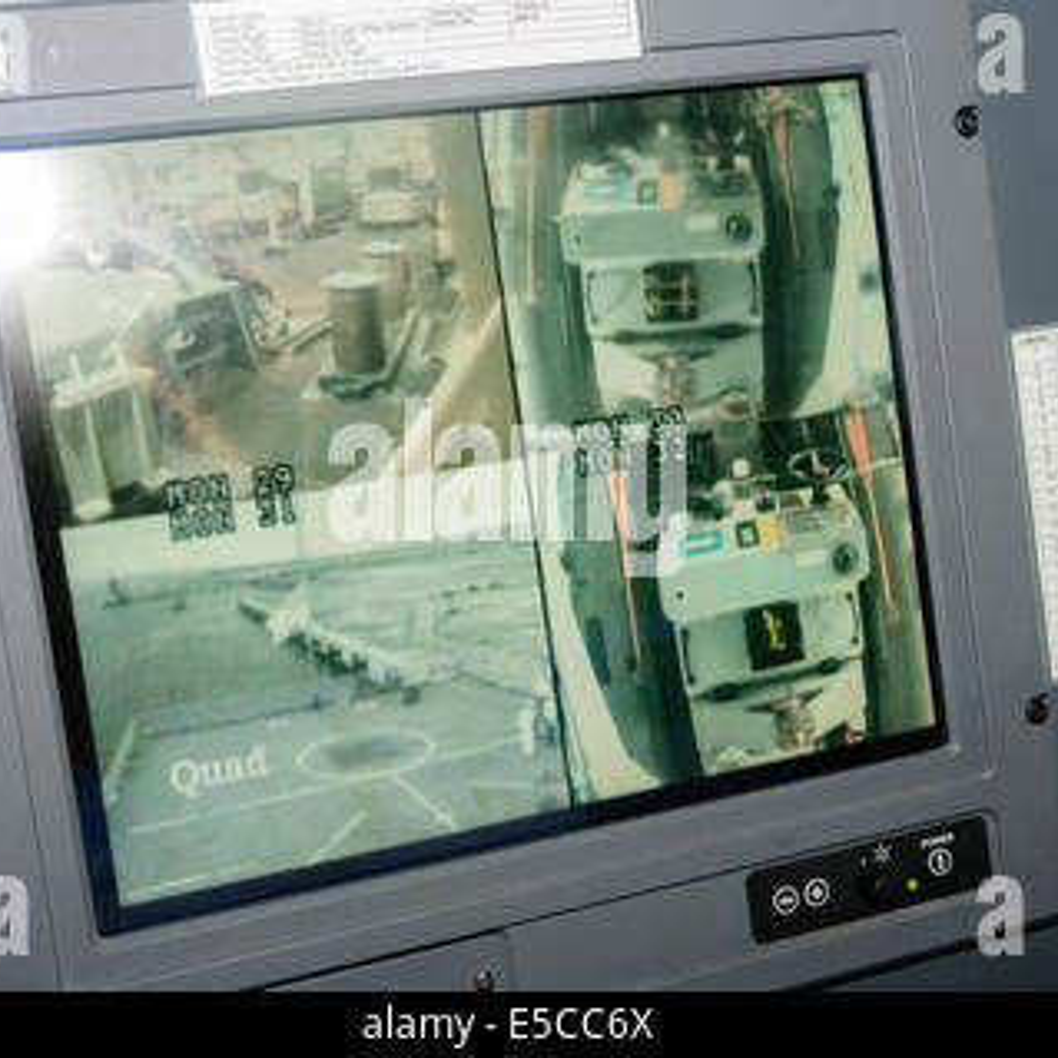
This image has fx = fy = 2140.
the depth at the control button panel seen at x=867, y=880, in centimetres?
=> It's 92.3 cm away.
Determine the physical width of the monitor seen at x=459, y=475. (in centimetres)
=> Approximately 35.3 cm.
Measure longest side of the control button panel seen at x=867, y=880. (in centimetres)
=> 10.5 cm.
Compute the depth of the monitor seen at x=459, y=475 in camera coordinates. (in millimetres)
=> It's about 873 mm away.
